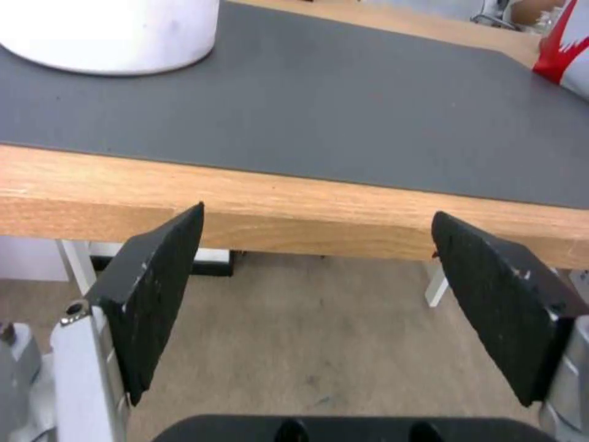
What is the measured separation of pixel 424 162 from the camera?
0.753ft

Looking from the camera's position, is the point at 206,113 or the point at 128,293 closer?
the point at 128,293

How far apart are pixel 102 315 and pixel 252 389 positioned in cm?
78.9

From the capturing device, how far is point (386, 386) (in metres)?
0.839

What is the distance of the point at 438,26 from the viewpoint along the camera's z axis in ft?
2.162

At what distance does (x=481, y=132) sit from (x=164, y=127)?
0.280m

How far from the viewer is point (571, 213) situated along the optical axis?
0.695ft

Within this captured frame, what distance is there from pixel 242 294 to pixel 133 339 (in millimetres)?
936

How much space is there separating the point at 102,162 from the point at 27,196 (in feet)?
0.122

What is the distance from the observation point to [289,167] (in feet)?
0.651

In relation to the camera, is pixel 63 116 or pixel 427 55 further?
pixel 427 55

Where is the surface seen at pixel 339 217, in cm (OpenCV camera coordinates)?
(2.6, -0.3, 17.4)

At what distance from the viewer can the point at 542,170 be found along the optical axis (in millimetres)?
248

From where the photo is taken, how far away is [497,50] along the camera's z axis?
563 mm

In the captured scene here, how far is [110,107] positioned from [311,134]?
0.147 metres

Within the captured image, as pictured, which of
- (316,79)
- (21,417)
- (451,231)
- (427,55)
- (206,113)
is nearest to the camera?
(21,417)

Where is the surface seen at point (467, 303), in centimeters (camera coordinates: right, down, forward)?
(6.1, 2.1, 10.5)

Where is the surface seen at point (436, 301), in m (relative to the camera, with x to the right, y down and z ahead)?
(0.509, 0.208, 1.067)

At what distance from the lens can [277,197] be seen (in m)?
0.177

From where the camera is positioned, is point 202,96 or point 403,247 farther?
point 202,96

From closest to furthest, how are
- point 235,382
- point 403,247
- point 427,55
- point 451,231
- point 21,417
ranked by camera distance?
point 21,417 → point 451,231 → point 403,247 → point 427,55 → point 235,382

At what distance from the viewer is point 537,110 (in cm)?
35.3
